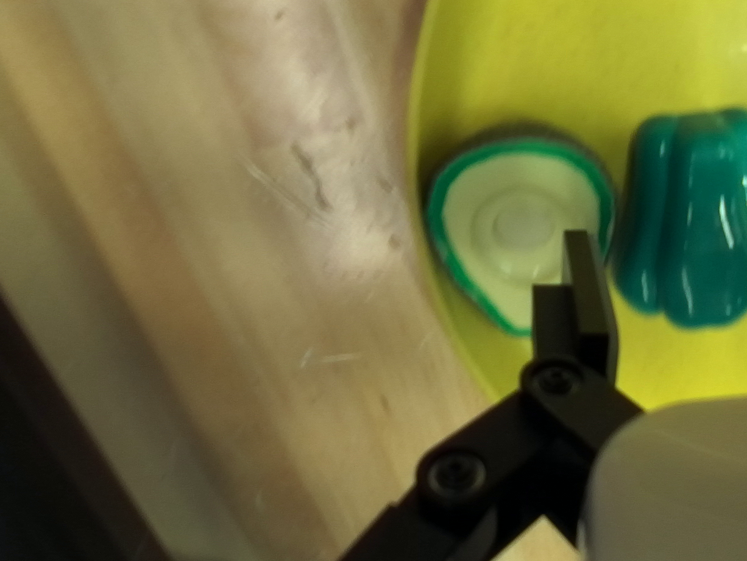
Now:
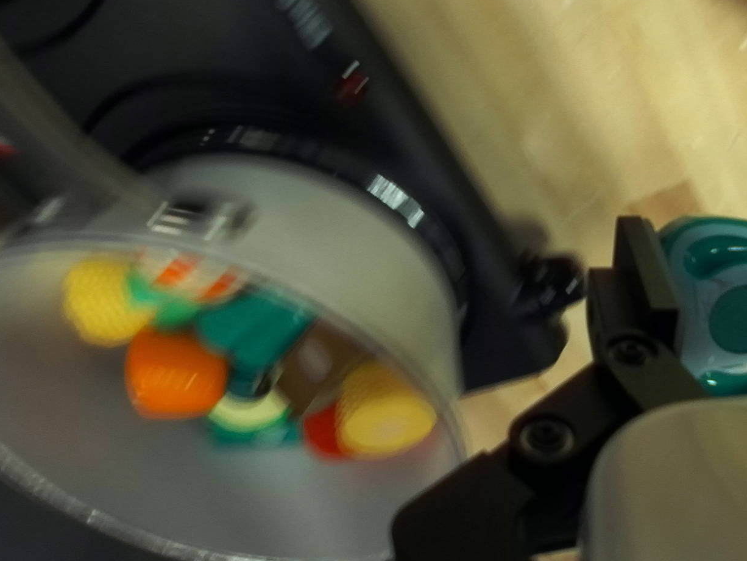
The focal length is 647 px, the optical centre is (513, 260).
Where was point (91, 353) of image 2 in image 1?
out of view
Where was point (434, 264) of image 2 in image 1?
out of view
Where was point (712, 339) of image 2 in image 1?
moved
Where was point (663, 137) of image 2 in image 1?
hidden
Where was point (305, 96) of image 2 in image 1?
out of view
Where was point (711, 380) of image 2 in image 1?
moved
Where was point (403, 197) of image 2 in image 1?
out of view
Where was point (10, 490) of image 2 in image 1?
out of view
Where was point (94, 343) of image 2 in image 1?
out of view
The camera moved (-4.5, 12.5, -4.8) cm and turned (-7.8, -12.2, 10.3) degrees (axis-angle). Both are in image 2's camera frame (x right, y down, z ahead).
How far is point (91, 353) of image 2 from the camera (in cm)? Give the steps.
In image 1: out of view, so can't triangulate
Depth by eye ≈ 28.3 cm
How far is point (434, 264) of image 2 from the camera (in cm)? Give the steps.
In image 1: out of view, so can't triangulate
Depth by eye ≈ 26.7 cm
